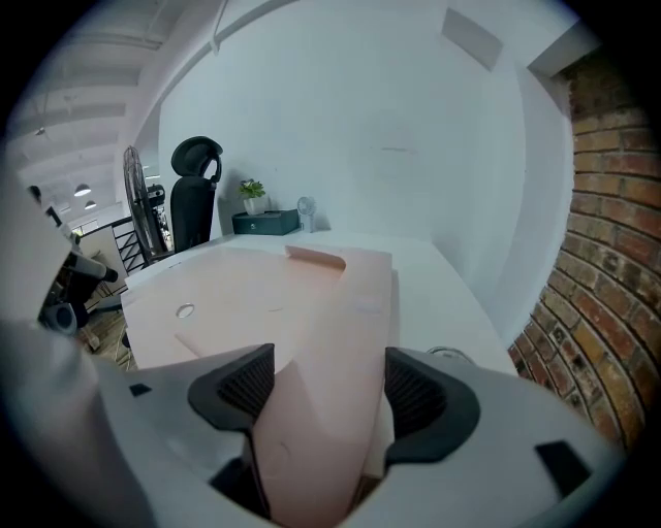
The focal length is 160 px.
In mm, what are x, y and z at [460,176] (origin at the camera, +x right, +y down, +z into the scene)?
(417, -292, 376)

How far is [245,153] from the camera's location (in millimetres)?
588

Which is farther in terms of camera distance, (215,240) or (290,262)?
(215,240)

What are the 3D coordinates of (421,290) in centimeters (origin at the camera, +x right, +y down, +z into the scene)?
(15.3, 3.9, 24.0)

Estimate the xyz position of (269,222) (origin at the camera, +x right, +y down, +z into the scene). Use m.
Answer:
(-0.220, -0.160, 0.522)

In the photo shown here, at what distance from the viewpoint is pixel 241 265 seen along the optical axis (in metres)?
0.239

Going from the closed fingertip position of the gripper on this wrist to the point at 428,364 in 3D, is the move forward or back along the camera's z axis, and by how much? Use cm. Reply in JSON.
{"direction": "back", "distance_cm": 4.9}

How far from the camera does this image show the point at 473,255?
0.447 meters

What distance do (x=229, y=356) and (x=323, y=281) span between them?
14.1 centimetres

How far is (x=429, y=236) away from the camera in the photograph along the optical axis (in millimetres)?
493

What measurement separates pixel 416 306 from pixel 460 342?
0.249 feet

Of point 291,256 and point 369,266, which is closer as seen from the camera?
point 369,266

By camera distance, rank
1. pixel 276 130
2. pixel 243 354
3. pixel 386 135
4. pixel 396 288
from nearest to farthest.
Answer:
pixel 243 354 → pixel 396 288 → pixel 386 135 → pixel 276 130

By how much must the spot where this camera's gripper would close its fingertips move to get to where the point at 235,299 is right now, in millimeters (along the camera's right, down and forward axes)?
(-100, -16, 52)

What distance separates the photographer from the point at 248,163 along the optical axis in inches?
23.86

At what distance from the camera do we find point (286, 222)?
0.551 metres

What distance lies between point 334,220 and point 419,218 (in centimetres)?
31.4

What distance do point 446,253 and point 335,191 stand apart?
0.470 metres

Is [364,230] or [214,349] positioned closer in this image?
[214,349]

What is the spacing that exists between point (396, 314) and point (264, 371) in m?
0.170

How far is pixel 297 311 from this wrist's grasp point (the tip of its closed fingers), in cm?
5.0

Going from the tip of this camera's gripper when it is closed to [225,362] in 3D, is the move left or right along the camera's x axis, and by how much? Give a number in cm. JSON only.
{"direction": "left", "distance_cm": 4.1}

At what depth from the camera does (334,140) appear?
46.8 cm

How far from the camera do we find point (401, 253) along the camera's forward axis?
0.400 meters

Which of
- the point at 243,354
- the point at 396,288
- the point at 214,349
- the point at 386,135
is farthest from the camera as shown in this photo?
the point at 386,135

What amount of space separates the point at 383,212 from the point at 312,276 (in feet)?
1.413

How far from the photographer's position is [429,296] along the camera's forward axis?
0.733 ft
